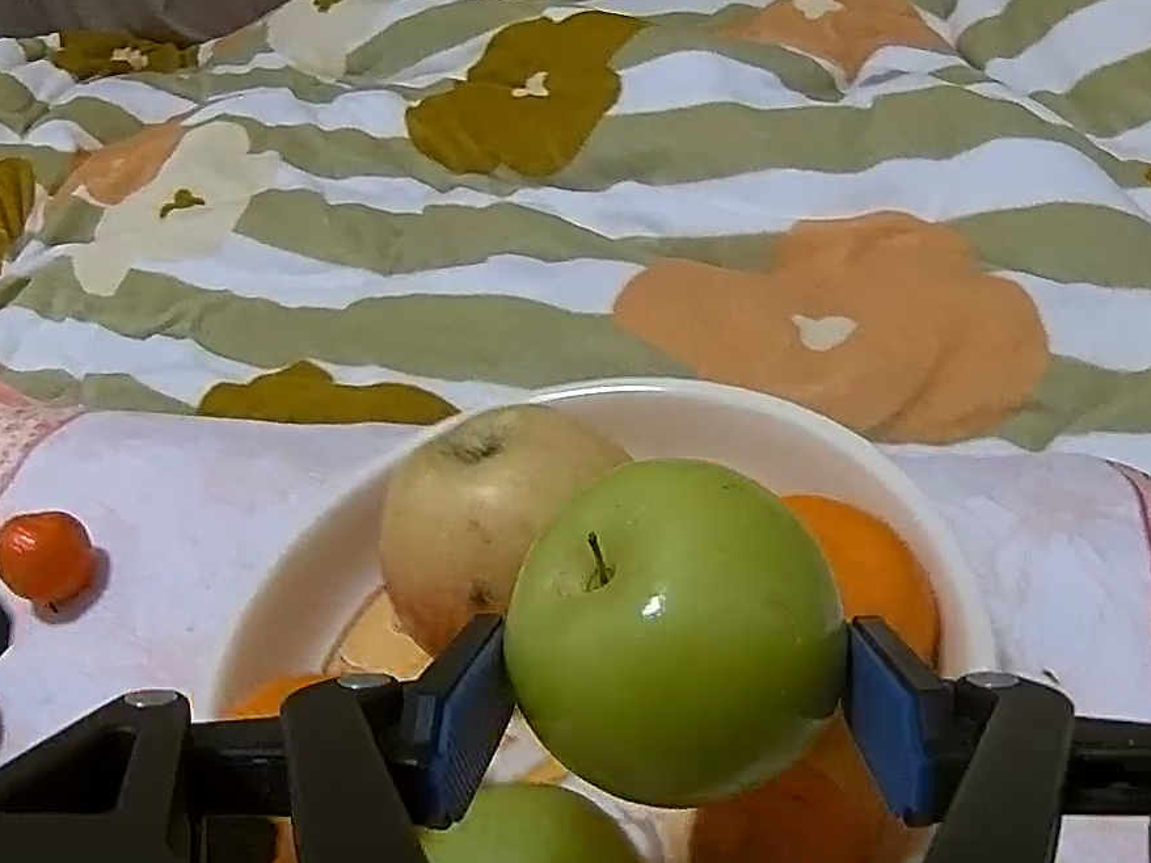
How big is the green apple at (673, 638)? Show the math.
Physical size ≈ 4.6 cm
Opposite edges: (556, 757), (796, 516)
Size in the image = sqrt((796 - 556)^2 + (757 - 516)^2) = 340 px
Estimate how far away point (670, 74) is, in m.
0.809
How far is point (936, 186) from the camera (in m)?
0.681
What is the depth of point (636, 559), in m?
0.125
